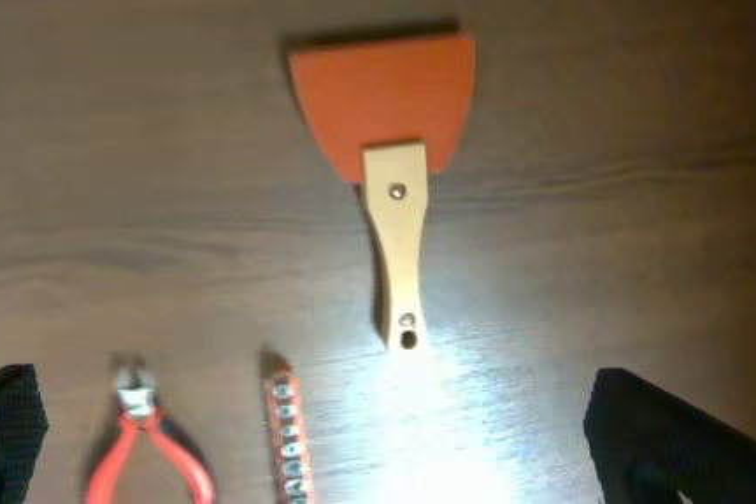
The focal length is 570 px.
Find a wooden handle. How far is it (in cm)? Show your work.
Position in the image: (393, 162)
Endpoints: (395, 146), (395, 352)
Size in the image = 352 - 146 = 206 px
Real size ~ 11.8 cm
Depth = focal length * real size / size in the image = 570 * 11.8 / 206 = 32.7 cm
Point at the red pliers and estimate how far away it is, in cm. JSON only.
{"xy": [141, 410], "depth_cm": 31.8}
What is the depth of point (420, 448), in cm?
36.0
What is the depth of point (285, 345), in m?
0.334
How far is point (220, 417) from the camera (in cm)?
33.6
